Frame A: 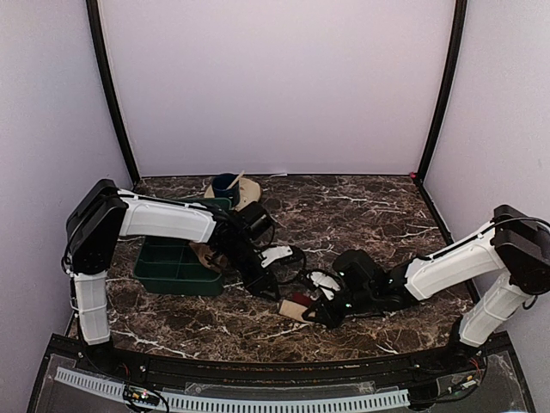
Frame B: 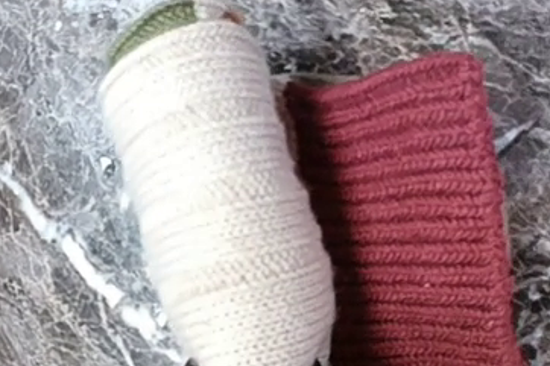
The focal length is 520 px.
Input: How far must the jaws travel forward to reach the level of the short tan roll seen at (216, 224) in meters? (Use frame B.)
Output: Roughly 0.006 m ahead of the tips.
